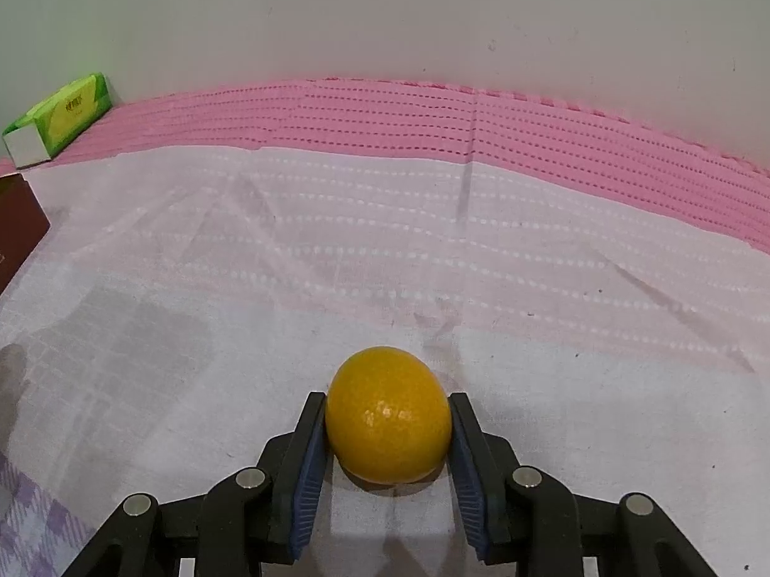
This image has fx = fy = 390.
Grasp planning: width of the orange near (x=388, y=424)? Reply in plain English. The real width of the orange near (x=388, y=424) is roughly 0.034 metres.
